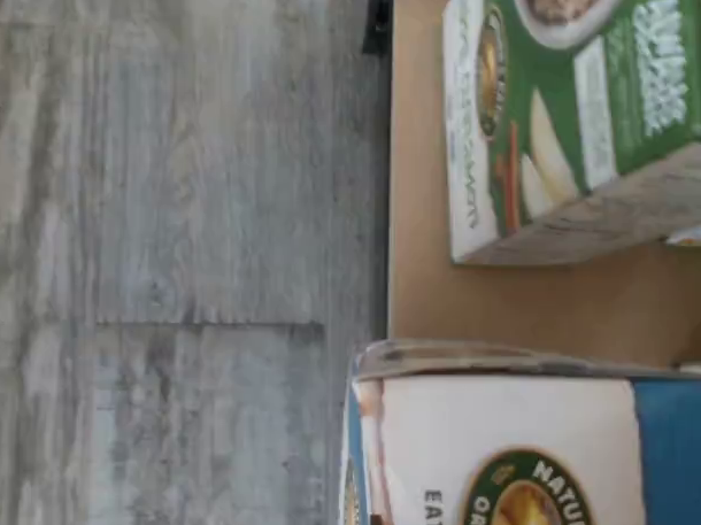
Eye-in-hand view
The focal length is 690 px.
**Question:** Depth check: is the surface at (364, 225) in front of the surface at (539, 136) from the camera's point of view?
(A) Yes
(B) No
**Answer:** (B)

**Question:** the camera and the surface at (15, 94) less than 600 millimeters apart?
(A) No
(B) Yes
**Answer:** (B)

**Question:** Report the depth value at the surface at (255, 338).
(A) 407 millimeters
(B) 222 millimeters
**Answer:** (A)

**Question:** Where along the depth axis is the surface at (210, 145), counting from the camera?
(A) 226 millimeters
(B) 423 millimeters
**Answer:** (B)

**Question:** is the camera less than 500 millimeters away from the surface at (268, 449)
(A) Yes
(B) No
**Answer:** (A)

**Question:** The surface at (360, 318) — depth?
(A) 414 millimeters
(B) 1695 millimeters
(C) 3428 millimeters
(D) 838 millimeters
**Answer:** (A)

